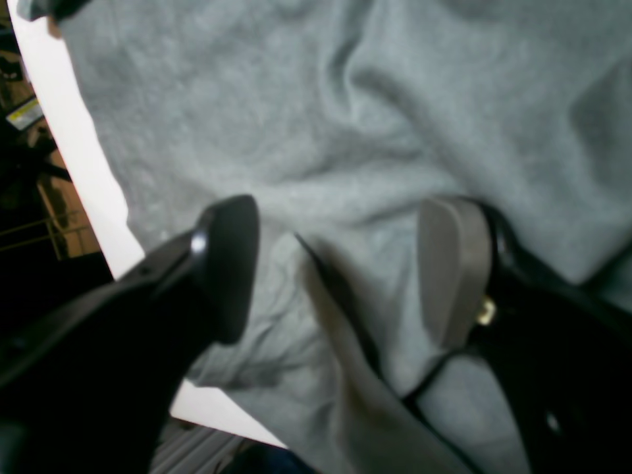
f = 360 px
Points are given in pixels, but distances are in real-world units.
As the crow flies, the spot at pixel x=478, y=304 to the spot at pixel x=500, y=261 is one centimetre.
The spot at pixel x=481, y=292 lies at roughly seven centimetres from the camera.
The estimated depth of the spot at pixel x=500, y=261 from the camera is seven centimetres.
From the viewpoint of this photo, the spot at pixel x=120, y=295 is seven centimetres away.
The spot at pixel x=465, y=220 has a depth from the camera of seven centimetres.
